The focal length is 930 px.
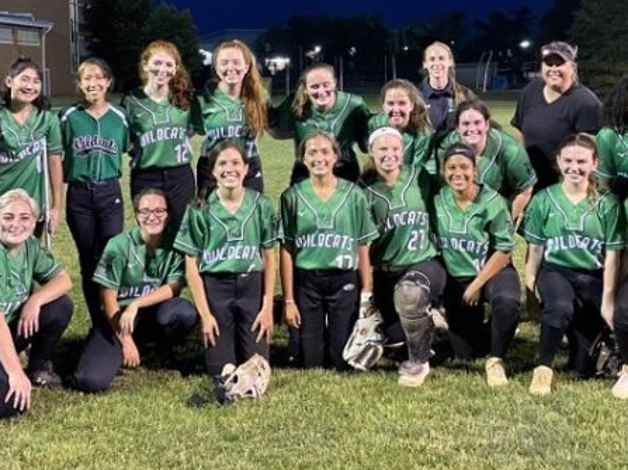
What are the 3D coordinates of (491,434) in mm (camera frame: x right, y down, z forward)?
(766, 858, 4100)

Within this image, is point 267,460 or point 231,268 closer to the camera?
point 267,460

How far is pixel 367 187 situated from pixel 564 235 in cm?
113

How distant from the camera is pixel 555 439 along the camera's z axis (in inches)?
159

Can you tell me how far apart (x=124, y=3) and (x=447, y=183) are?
57679 mm

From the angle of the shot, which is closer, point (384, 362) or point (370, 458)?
point (370, 458)

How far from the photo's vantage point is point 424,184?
5.48m

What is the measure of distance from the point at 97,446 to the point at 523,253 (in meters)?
5.64

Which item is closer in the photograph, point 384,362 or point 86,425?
point 86,425

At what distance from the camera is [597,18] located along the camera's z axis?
7271 centimetres

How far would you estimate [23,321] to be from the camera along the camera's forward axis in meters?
4.59

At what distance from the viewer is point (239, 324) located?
491cm

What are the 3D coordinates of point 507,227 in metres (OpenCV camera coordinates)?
(1.08, -0.04, 5.18)

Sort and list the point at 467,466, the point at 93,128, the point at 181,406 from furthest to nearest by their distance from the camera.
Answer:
the point at 93,128, the point at 181,406, the point at 467,466

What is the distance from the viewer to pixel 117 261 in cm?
502

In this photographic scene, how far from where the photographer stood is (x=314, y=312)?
5.05 metres

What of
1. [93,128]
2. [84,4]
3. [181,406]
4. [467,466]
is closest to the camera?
[467,466]

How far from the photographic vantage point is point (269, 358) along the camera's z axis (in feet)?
17.0

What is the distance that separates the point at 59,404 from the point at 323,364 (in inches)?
55.6

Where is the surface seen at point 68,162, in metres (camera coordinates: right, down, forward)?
(-1.44, -0.43, 5.39)

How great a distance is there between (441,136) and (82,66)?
7.26 feet

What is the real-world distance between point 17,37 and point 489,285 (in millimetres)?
49854

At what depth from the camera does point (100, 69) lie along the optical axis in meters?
5.34
